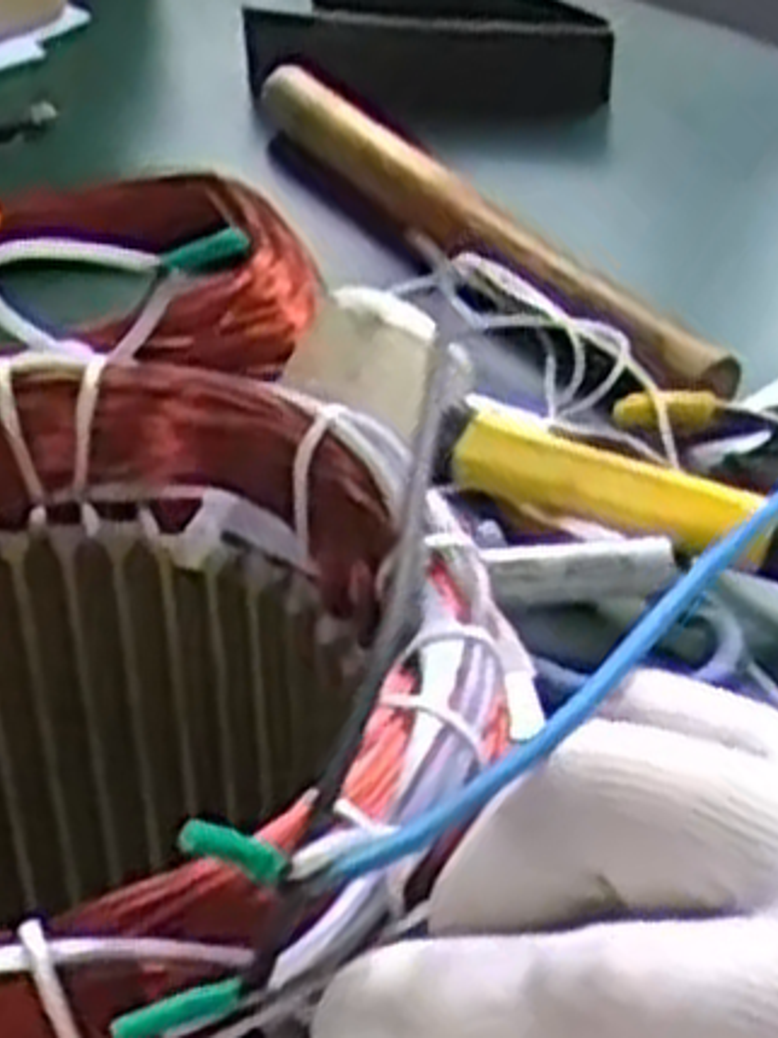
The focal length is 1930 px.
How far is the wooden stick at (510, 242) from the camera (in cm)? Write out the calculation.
Opposite edges: (261, 83), (726, 395)
Physical span ≈ 18.5 cm
Span in the image = √((726 - 261)² + (395 - 83)²) = 560 px
Distance from the camera = focal length × physical span / span in the image = 1930 × 18.5 / 560 = 63.8 cm
